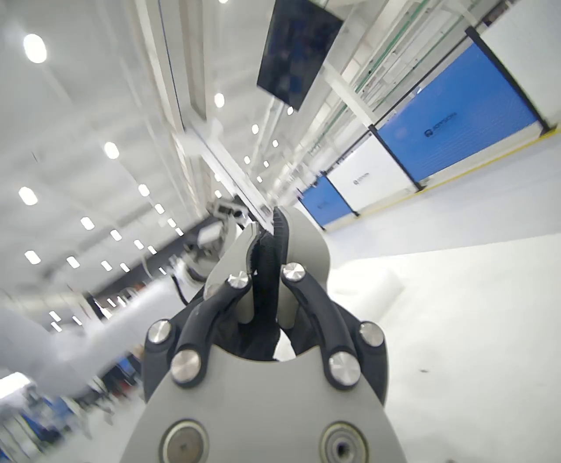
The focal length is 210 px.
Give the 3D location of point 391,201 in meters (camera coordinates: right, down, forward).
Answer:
(1.978, -0.417, 3.363)

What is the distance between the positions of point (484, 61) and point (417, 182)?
5.055 ft

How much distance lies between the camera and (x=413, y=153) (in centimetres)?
269.8

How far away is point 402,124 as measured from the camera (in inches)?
102.35

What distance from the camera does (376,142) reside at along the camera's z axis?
3.017m

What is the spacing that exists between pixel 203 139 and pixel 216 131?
32.2cm

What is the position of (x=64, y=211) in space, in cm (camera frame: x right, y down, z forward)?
(-368.6, -26.8, 360.8)

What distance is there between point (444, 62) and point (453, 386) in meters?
3.074

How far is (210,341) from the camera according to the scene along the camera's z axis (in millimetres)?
66

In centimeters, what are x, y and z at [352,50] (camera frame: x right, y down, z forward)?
(146.0, -314.1, 351.0)

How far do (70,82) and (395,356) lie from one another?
144.67 inches

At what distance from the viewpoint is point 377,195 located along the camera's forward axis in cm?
356.9

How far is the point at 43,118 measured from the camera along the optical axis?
2.309m

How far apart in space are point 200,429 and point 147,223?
647.0 cm

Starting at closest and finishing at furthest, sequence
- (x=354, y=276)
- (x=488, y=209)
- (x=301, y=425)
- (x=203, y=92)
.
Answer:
1. (x=301, y=425)
2. (x=354, y=276)
3. (x=488, y=209)
4. (x=203, y=92)

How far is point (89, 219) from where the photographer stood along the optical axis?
4.211 m

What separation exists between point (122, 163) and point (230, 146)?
233.6 cm

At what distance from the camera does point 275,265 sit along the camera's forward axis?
4.52 inches

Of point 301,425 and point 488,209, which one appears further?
point 488,209

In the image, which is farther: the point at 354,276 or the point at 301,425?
the point at 354,276

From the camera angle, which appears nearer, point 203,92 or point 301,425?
point 301,425

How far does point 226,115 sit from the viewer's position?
4189 millimetres

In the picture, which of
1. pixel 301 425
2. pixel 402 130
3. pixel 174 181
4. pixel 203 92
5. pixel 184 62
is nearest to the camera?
pixel 301 425
